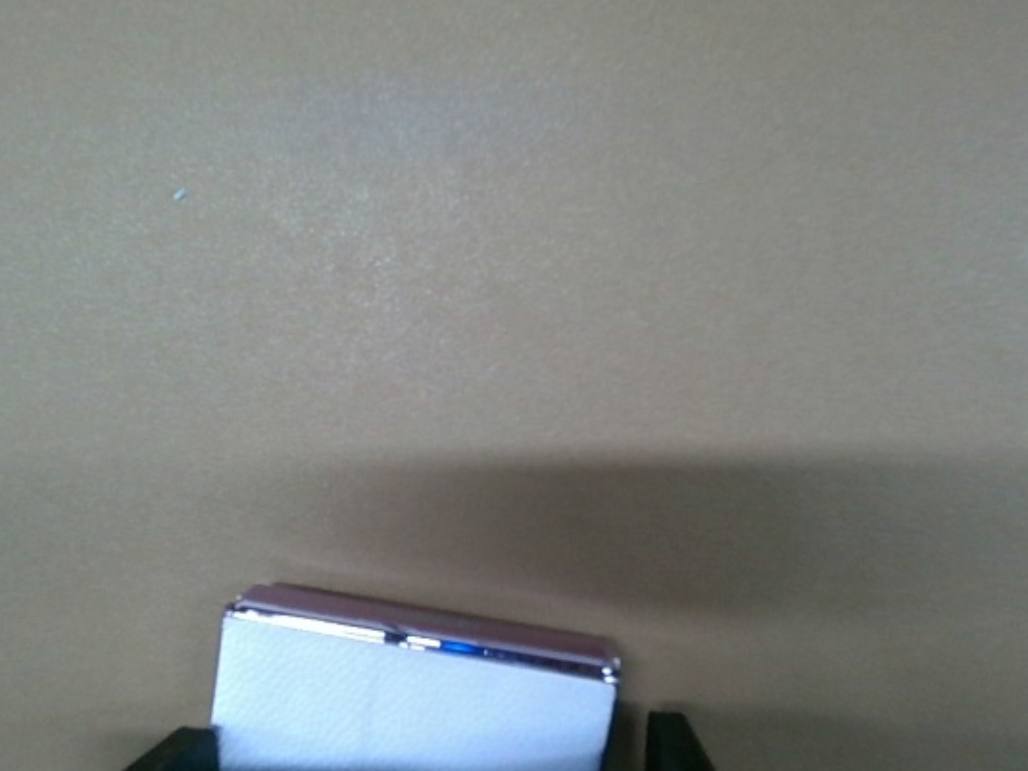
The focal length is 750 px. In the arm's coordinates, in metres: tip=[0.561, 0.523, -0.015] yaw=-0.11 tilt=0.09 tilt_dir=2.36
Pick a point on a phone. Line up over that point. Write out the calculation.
Phone: at (416, 748)
Where the gripper would land: (438, 731)
Gap right in the picture ≈ -0.001 m
Gap up in the picture ≈ 0.008 m (measured parallel to the ground, though from here the point appears below the landing spot)
Picture right, in the arm's axes = (cos(yaw), sin(yaw)) = (cos(-0.11), sin(-0.11)) = (0.994, -0.110)
Picture up, in the arm's axes = (-sin(yaw), cos(yaw)) = (0.110, 0.994)
Move = gap right × picture right + gap up × picture up = -0.001 × (0.994, -0.110) + 0.008 × (0.110, 0.994) = (0.000, 0.008) m
Target = tip + move = (0.561, 0.523) + (0.000, 0.008) = (0.561, 0.531) m
Distance to move = √(0.000² + 0.008²) = 0.008 m
Already lined up (within 0.02 m)? 0.008 < 0.02, so yes
